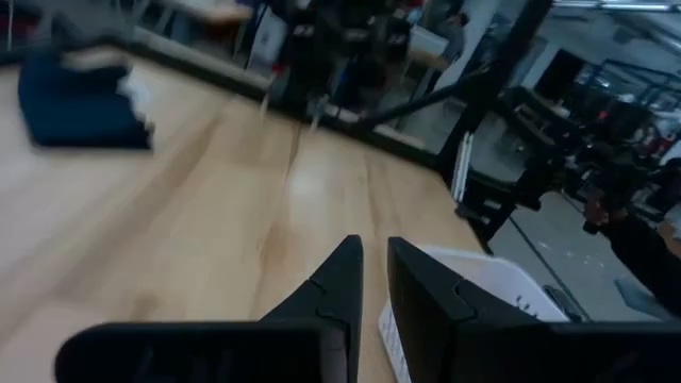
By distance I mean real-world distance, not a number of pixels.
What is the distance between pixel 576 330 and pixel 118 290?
0.30 meters

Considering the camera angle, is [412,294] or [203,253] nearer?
[412,294]

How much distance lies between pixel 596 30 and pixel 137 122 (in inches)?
190.85

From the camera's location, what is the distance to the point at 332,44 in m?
0.51

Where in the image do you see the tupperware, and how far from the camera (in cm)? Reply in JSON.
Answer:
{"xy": [517, 285], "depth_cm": 34.5}

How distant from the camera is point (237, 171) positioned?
465 mm

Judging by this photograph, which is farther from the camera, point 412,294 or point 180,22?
point 180,22

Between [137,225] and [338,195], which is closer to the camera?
[137,225]

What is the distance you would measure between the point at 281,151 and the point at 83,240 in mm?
328

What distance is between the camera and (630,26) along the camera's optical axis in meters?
3.64

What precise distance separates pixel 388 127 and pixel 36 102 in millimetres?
629

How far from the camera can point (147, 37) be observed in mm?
737

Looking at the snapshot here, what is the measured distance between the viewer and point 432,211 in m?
0.61

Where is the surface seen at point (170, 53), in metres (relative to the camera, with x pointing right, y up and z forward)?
(-0.357, 0.293, 0.709)

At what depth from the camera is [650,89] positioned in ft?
12.10

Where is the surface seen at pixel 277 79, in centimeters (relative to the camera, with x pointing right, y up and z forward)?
(-13.6, 24.0, 71.3)

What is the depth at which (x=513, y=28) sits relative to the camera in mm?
665

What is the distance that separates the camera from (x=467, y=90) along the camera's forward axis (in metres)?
0.73
